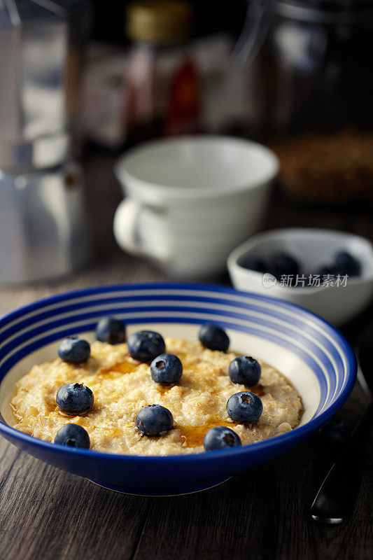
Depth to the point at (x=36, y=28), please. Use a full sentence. Along the camera's viewing axis, the point at (x=36, y=28) is 597 mm out.
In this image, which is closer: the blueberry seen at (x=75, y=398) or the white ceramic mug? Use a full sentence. Looking at the blueberry seen at (x=75, y=398) and the white ceramic mug, the camera sits closer to the blueberry.
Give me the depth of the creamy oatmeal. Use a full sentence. The creamy oatmeal appears at a camera distance of 479 mm.
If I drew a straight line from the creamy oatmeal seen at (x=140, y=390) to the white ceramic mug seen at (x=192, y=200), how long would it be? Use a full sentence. A straight line from the creamy oatmeal seen at (x=140, y=390) to the white ceramic mug seen at (x=192, y=200) would be 191 mm long.
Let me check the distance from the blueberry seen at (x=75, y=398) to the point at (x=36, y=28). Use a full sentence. The distance from the blueberry seen at (x=75, y=398) to the point at (x=36, y=28) is 250 mm.
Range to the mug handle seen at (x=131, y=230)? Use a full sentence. The distance from the camera to the mug handle seen at (x=131, y=230) is 654 mm.
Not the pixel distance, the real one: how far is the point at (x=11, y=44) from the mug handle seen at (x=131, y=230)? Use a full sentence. The Euclidean distance from the point at (x=11, y=44) to the mug handle seen at (x=131, y=230) measures 142 mm.
